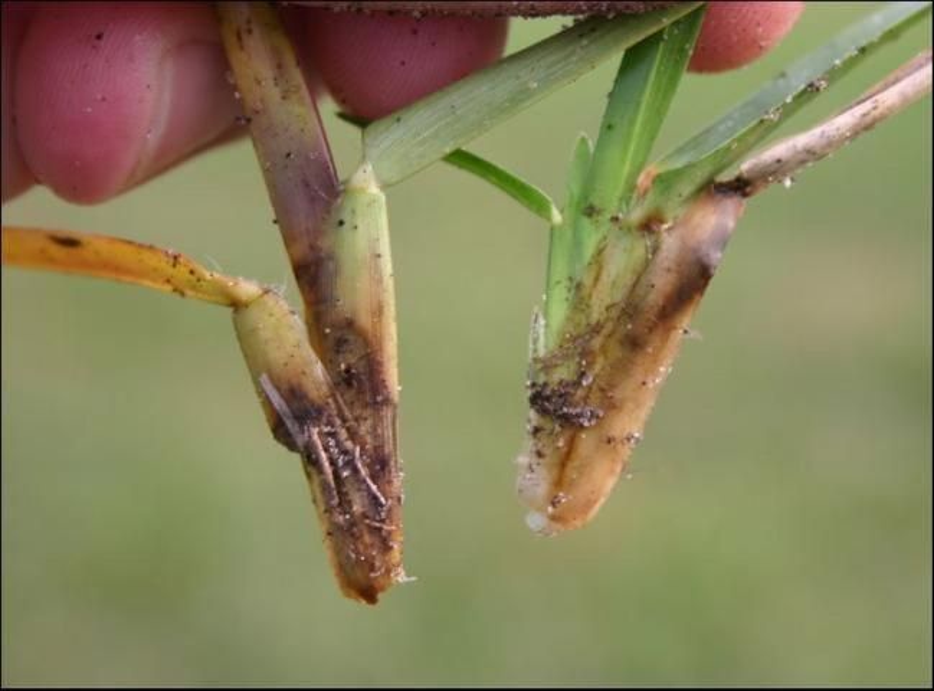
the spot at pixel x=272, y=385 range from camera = 7 in
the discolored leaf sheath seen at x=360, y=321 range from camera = 7 in
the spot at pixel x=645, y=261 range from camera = 7 in
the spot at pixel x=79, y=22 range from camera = 8 in
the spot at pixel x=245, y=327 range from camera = 7 in
